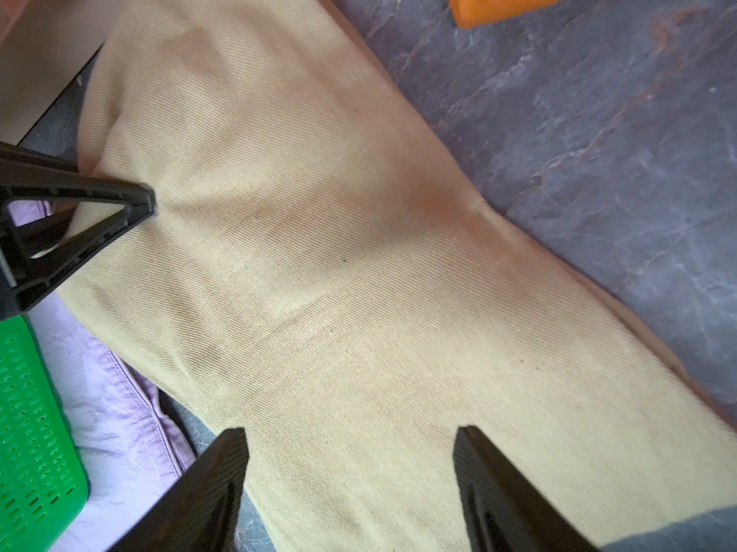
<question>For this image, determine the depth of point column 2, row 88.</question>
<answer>About 187 mm.</answer>
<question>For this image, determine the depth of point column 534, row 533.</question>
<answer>About 64 mm.</answer>
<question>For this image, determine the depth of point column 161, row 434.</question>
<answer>About 231 mm.</answer>
